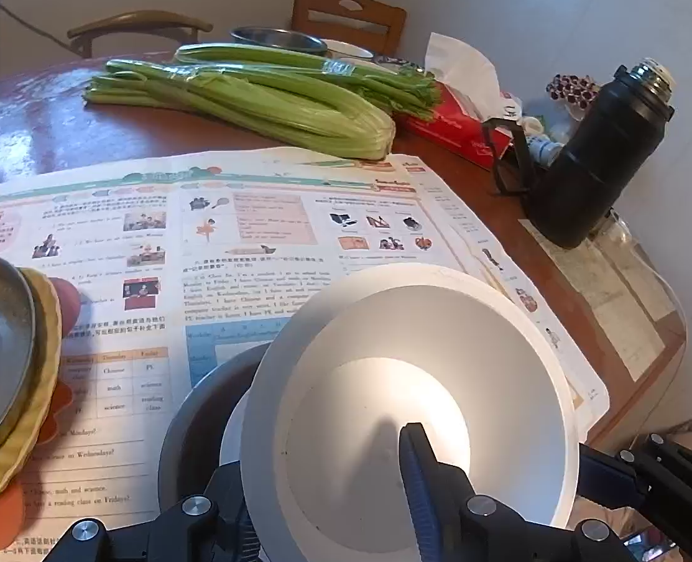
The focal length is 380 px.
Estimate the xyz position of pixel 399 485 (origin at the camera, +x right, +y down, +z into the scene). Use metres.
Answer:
(0.020, 0.073, 0.124)

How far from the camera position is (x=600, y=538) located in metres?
0.054

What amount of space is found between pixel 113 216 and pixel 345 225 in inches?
7.77

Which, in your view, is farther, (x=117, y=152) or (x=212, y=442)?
(x=117, y=152)

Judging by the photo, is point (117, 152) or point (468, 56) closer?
point (117, 152)

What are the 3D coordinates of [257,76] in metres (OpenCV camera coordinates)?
(-0.101, -0.243, 0.399)

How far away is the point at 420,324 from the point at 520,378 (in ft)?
0.137

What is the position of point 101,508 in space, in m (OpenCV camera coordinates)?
(-0.123, 0.107, 0.136)

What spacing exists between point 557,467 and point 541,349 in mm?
41

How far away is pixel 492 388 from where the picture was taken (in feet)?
0.434

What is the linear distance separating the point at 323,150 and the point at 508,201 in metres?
0.270

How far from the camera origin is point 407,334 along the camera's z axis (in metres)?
0.133

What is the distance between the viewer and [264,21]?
1.161 metres

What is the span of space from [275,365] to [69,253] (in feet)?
0.784

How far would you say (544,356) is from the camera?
11.8 centimetres

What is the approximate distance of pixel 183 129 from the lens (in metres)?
0.383

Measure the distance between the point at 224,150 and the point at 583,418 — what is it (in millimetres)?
430

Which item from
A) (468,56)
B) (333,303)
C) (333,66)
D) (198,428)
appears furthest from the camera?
(468,56)

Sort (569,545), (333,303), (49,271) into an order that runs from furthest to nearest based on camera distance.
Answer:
1. (49,271)
2. (333,303)
3. (569,545)

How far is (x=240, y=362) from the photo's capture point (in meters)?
0.172

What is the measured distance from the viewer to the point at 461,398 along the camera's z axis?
14.2cm

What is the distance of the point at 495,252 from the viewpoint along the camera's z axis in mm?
396

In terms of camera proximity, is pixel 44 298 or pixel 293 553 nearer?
pixel 293 553
